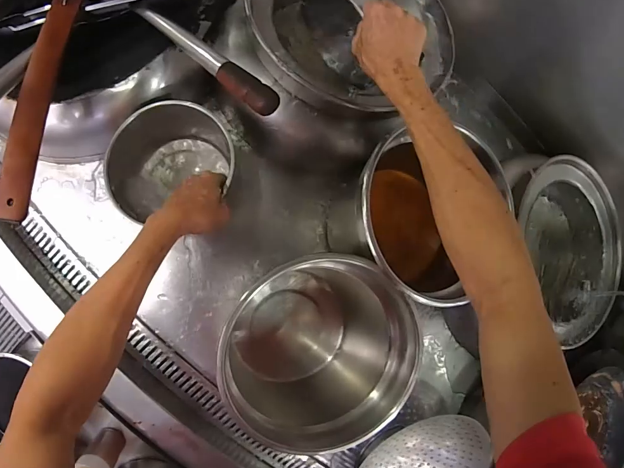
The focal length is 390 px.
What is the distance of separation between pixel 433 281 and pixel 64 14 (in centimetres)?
65.4

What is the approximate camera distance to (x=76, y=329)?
0.29m

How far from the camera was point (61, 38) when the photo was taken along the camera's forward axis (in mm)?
366

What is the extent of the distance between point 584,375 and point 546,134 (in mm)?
468

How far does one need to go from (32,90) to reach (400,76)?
0.42 meters

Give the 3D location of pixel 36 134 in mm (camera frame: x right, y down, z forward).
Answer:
(-302, -104, 341)

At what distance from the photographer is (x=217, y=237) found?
0.60 m

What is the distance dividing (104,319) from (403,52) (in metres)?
0.40

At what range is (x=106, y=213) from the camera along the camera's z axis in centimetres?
56.1

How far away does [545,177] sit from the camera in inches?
21.86

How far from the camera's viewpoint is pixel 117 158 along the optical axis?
1.557ft

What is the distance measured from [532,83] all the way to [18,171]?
0.84 metres

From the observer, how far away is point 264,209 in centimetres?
61.8

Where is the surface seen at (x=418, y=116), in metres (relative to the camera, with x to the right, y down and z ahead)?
(0.108, -0.113, 0.364)

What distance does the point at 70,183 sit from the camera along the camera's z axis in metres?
0.55

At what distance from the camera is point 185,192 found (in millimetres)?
430

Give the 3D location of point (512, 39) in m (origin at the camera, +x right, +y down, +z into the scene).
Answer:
(0.401, -0.350, 0.609)
